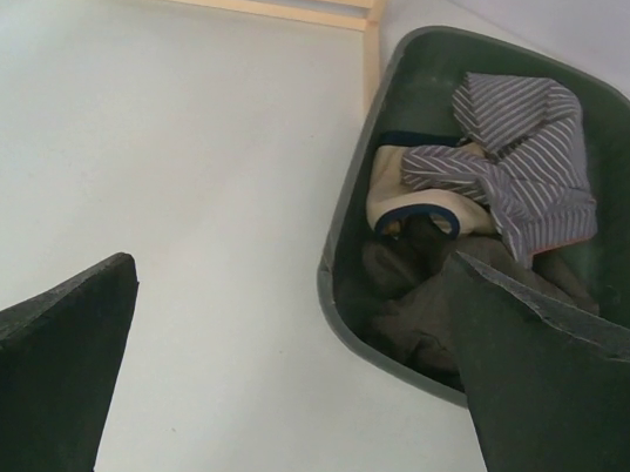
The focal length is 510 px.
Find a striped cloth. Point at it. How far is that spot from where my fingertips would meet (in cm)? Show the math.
Where the fingertips would meet: pixel (289, 263), depth: about 14.9 cm
Striped cloth: pixel (516, 112), depth: about 43.2 cm
Ahead = object depth - fingertip depth = 43.2 - 14.9 = 28.3 cm
Right of the fingertips: about 19.2 cm
Down from the fingertips: about -9.7 cm
Total distance = sqrt(ahead^2 + right^2 + down^2) = sqrt(28.3^2 + 19.2^2 + (-9.7)^2) = 35.5 cm
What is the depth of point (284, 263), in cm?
42.1
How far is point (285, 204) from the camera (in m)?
0.45
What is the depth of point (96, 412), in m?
0.12
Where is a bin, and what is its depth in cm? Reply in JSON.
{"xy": [441, 53], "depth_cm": 51.0}
